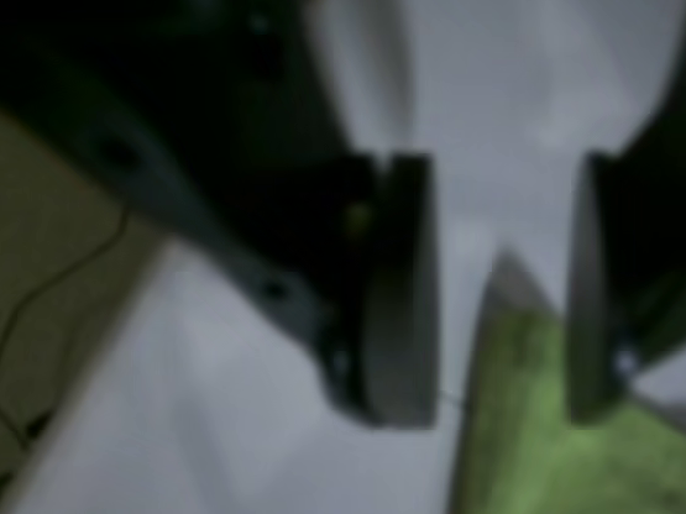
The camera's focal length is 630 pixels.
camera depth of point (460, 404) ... 14.8 centimetres
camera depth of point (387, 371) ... 8.5 centimetres
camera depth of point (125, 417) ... 11.2 centimetres
